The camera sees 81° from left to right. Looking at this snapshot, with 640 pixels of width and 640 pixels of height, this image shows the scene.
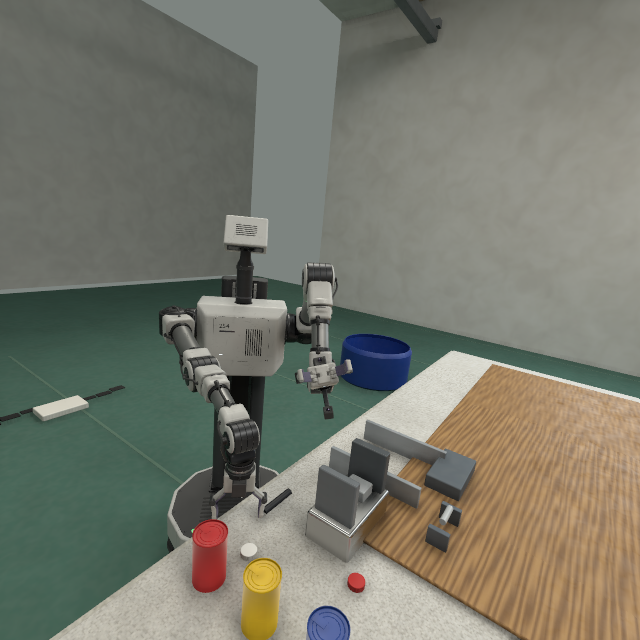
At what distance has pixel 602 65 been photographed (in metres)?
4.627

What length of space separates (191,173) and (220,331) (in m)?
8.270

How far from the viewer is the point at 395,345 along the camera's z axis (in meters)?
4.151

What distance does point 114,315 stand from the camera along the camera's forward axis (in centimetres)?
531.1

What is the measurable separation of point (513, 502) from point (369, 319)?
5.555 metres

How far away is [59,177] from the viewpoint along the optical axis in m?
6.457

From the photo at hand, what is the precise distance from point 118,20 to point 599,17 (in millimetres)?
7482

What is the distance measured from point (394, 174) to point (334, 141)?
55.42 inches

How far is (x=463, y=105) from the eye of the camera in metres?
5.582

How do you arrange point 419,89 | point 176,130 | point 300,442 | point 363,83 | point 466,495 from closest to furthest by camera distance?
point 466,495
point 300,442
point 419,89
point 363,83
point 176,130

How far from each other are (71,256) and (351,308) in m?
5.255

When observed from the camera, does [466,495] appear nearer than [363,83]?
Yes

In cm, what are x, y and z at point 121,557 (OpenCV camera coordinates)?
(-87.8, 105.0, 165.8)

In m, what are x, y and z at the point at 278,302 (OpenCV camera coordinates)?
(-0.166, -0.070, 1.504)

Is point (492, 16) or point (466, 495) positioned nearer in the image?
point (466, 495)

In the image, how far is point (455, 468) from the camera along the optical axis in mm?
1115

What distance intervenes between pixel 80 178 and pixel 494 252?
7.159 metres

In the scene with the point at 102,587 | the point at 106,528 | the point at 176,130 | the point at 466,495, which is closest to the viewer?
the point at 466,495

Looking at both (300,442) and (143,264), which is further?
(143,264)

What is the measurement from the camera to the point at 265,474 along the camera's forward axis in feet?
6.238

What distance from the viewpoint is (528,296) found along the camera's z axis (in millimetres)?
5455

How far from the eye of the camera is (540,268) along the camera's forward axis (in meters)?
5.318

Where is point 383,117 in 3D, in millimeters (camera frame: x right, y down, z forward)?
(1068, -3406, 6308)
